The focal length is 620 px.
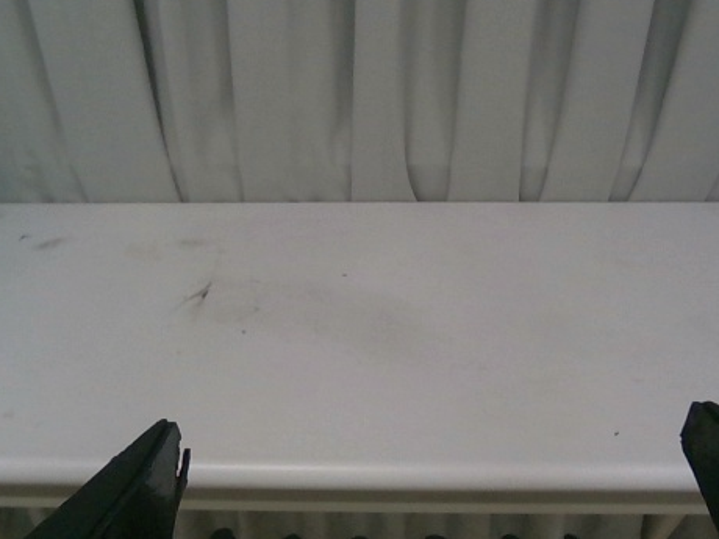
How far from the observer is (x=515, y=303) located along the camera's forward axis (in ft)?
1.979

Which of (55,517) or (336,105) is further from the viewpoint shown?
(336,105)

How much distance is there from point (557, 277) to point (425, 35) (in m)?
0.291

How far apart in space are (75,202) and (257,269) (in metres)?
0.285

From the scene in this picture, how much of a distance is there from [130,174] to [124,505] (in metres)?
0.727

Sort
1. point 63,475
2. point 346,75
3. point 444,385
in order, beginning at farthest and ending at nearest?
point 346,75 → point 444,385 → point 63,475

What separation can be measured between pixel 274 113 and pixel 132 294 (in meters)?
0.252

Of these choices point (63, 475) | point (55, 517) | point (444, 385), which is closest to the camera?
point (55, 517)

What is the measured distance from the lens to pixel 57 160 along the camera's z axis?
2.463ft

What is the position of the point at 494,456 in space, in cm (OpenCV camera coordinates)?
(9.8, 13.5, 44.6)

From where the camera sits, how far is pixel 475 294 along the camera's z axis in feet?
2.020

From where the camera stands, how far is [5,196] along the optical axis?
77.8cm

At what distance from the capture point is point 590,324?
57.1 centimetres

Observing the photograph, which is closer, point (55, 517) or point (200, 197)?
point (55, 517)

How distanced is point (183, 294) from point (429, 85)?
347 millimetres

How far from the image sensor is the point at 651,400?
1.623ft

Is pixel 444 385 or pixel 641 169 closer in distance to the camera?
pixel 444 385

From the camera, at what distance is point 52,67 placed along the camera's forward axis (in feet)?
2.234

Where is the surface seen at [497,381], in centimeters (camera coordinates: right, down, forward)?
(11.5, 9.3, 51.5)

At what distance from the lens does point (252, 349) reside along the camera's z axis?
54.9 cm

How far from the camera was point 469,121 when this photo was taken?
0.699 m

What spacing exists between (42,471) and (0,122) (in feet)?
1.562

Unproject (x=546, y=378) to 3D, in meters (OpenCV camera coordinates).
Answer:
(0.156, 0.091, 0.517)
